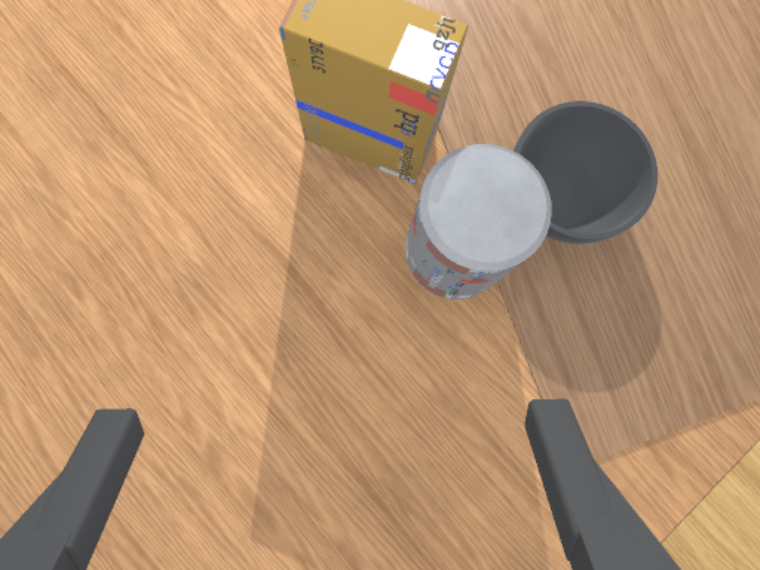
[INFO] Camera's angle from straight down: 10 deg
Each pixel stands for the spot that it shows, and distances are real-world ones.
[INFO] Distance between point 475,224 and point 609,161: 0.17 m
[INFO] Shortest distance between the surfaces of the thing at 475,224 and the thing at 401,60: 0.02 m
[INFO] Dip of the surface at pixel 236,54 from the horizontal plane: 0 deg
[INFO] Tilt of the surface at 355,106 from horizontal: 90 deg
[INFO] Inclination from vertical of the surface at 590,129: 18 deg
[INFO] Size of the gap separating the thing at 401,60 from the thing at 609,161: 0.06 m
